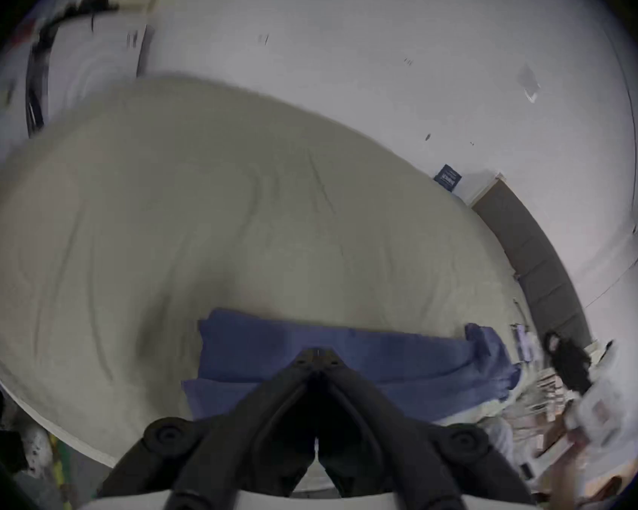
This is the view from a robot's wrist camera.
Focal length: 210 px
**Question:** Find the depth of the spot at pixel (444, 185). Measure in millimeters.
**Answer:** 1201 mm

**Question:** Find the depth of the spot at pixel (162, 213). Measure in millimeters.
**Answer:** 223 mm

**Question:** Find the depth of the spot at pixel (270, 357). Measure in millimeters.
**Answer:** 185 mm

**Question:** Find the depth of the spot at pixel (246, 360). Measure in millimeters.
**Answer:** 174 mm

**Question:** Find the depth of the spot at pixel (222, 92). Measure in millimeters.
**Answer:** 591 mm

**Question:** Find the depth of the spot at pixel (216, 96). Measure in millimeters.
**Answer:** 543 mm

